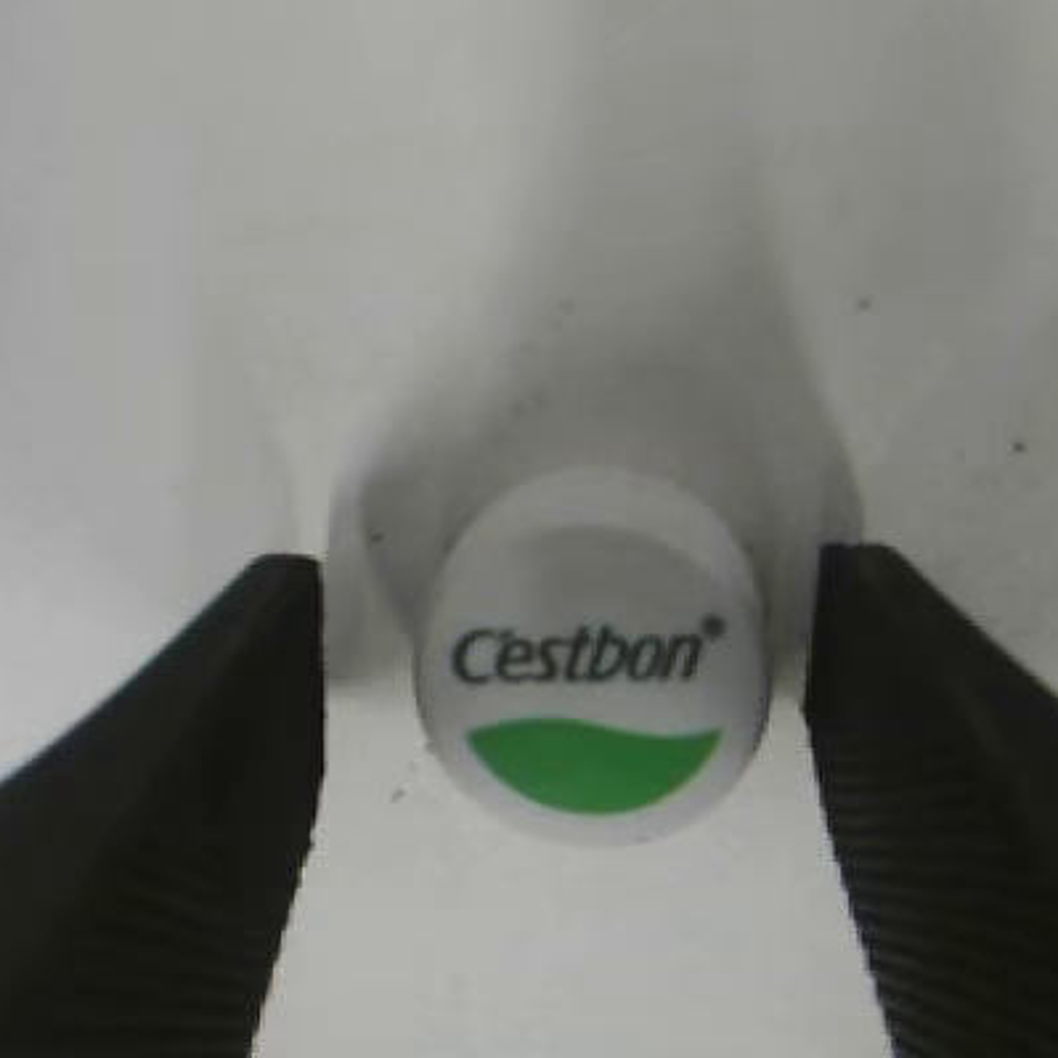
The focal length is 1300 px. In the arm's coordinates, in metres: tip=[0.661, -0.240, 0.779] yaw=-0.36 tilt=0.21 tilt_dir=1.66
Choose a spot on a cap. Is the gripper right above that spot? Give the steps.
Cap: pixel (584, 688)
Going straight down, the gripper lands at: (578, 645)
Gap right in the picture: about 0.002 m
Gap up in the picture: about 0.006 m (measured parallel to the ground, though from here the point appears below the landing spot)
Picture right, in the arm's axes = (cos(yaw), sin(yaw)) = (cos(-0.36), sin(-0.36)) = (0.936, -0.352)
Picture up, in the arm's axes = (-sin(yaw), cos(yaw)) = (0.352, 0.936)
Move = gap right * picture right + gap up * picture up = 0.002 * (0.936, -0.352) + 0.006 * (0.352, 0.936) = (0.004, 0.005) m
Target = tip + move = (0.661, -0.240) + (0.004, 0.005) = (0.665, -0.235) m
Distance to move = sqrt(0.004^2 + 0.005^2) = 0.006 m
Lined up (within 0.02 m)? 0.006 < 0.02, so yes
